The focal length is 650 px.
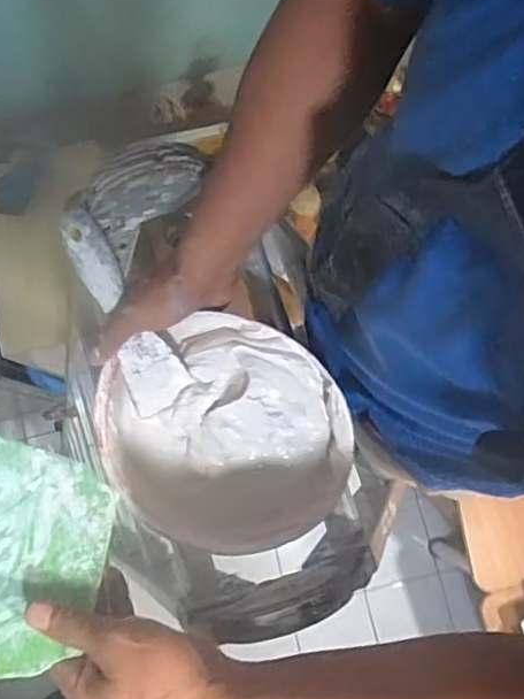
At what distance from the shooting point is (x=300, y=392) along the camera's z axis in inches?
22.03

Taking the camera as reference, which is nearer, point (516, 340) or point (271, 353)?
point (516, 340)

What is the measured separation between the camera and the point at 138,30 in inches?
77.10

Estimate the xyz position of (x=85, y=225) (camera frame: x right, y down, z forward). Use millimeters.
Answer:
(-138, -96, 501)

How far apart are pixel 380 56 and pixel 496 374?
23.3cm

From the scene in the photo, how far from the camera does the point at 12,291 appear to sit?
154.1 cm

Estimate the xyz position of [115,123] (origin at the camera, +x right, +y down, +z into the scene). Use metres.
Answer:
(-0.411, -0.633, 1.798)

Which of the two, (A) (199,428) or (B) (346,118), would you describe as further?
(A) (199,428)

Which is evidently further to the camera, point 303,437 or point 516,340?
point 303,437

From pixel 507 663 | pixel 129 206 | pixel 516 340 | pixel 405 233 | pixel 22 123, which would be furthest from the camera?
pixel 22 123

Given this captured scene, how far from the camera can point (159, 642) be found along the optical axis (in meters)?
0.404

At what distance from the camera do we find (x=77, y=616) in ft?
1.364

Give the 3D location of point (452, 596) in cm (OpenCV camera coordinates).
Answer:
(68.1, 88.4, 238.0)

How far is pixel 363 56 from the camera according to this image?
0.423 m

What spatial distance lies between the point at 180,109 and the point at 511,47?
1752 mm

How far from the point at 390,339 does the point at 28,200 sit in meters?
1.346

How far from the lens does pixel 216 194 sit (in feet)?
1.600

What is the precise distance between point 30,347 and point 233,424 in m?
1.162

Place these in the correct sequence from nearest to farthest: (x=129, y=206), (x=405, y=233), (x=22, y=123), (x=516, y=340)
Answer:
(x=516, y=340), (x=405, y=233), (x=129, y=206), (x=22, y=123)

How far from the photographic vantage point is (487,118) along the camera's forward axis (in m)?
0.267

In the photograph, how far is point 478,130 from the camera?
274mm

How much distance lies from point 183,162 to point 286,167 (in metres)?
0.081

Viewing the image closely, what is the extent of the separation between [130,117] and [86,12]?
1.071ft
